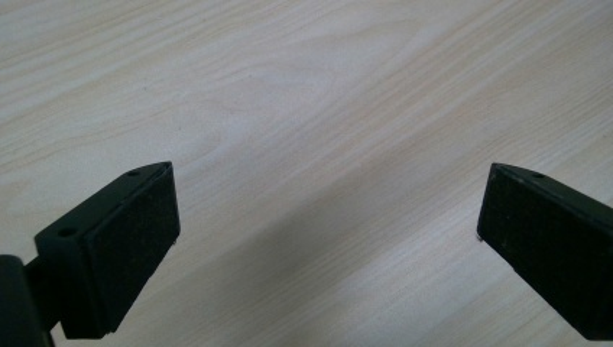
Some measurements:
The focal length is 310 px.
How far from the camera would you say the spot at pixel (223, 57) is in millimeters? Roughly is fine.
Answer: 161 millimetres
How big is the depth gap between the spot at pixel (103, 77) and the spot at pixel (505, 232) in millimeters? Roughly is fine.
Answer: 80 millimetres
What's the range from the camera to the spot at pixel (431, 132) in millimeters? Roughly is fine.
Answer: 161 millimetres
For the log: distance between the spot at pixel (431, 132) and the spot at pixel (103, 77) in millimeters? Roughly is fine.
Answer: 167 millimetres
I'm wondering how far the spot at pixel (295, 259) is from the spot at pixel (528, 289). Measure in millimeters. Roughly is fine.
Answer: 113 millimetres
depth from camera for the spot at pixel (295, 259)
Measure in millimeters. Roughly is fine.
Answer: 144 millimetres
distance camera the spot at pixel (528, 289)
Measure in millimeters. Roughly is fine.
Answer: 150 millimetres
